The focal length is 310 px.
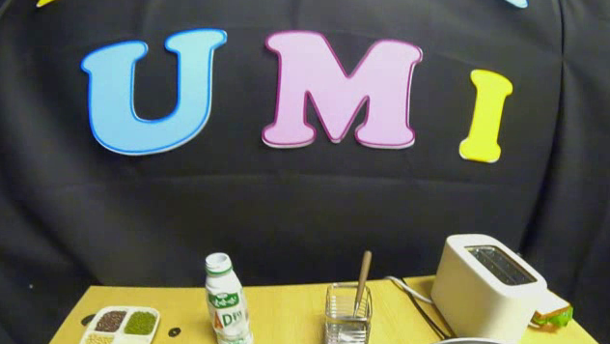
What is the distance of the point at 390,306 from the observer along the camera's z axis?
54.7 cm

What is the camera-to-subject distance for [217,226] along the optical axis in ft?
2.277

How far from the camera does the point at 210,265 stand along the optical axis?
407mm

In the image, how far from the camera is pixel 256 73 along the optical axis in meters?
0.632

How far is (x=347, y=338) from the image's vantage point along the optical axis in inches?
16.28

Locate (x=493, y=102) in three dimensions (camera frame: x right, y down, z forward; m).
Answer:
(0.484, -0.241, 0.702)

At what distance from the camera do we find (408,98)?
0.685 m

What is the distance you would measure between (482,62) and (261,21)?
54.9 centimetres

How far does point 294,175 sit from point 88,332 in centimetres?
59.1

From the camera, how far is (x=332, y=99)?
671 mm

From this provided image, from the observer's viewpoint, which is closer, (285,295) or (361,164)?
(285,295)

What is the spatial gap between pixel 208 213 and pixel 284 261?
9.16 inches

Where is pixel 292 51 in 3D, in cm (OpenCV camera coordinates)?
(-3.1, -30.1, 63.0)

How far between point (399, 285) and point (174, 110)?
659 millimetres

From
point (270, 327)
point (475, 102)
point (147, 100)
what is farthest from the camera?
point (475, 102)

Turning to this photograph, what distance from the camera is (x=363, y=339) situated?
0.410 meters

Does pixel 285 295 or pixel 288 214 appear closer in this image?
pixel 285 295
